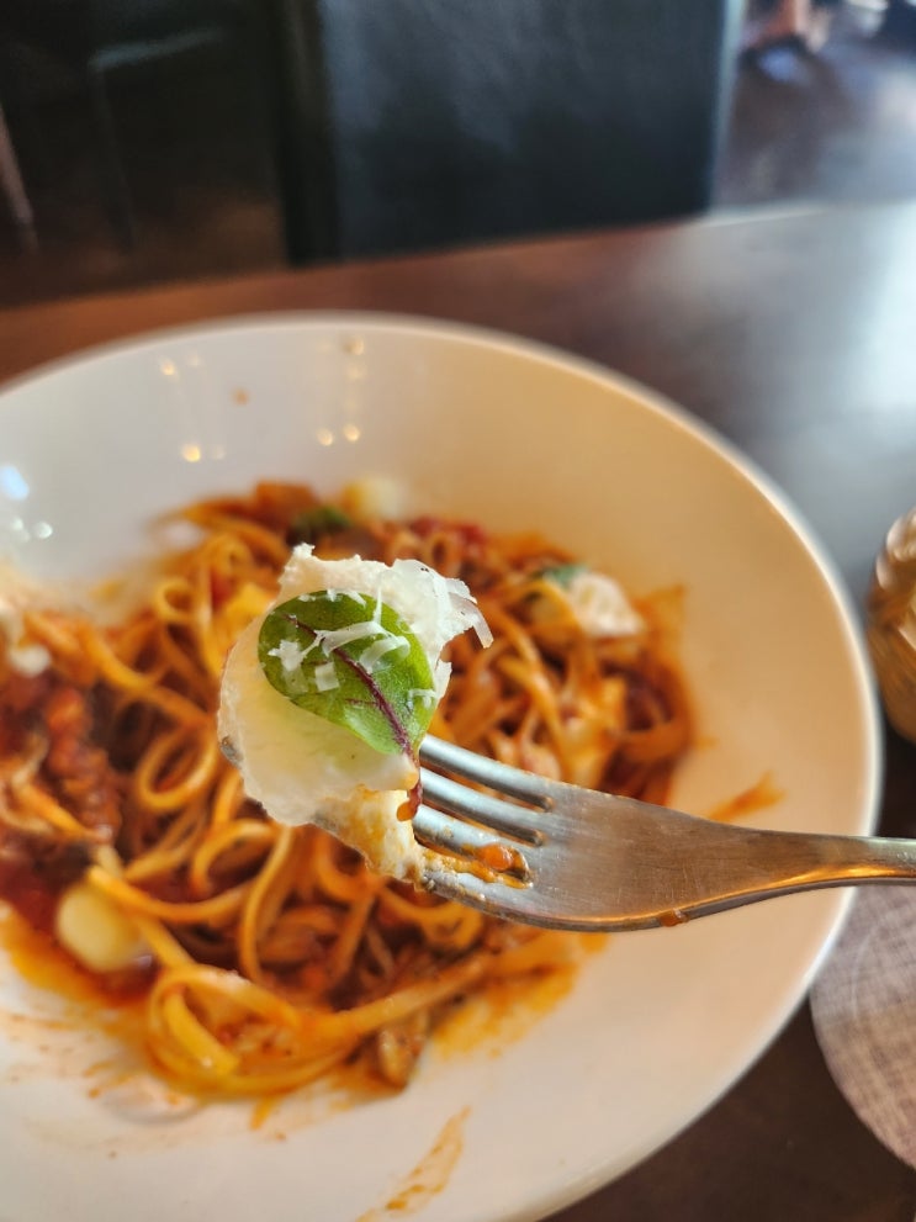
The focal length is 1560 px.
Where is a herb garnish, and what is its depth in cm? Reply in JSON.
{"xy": [350, 666], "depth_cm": 23.2}
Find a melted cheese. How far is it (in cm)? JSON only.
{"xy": [321, 746], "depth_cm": 24.6}
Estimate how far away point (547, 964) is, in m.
0.306
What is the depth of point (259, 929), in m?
0.331
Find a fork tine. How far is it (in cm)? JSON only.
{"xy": [486, 771], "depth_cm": 28.3}
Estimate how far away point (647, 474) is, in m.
0.361
